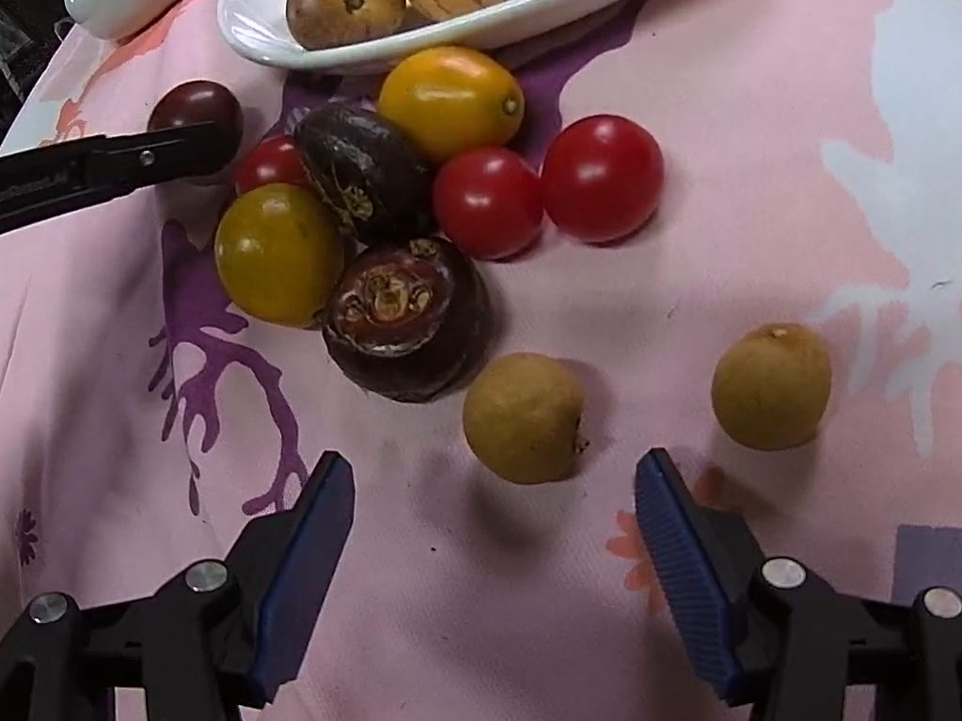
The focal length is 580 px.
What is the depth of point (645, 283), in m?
0.14
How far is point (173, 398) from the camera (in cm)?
18.5
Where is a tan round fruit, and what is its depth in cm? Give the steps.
Position in the image: (524, 417)
Opposite edges: (521, 352), (526, 485)
Apparent span = sqrt((526 - 521)**2 + (485 - 352)**2) = 133 px
Physical span ~ 2.9 cm
Distance from the camera = focal length * physical span / apparent span = 580 * 2.9 / 133 = 12.6 cm
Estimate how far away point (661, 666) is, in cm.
10.6
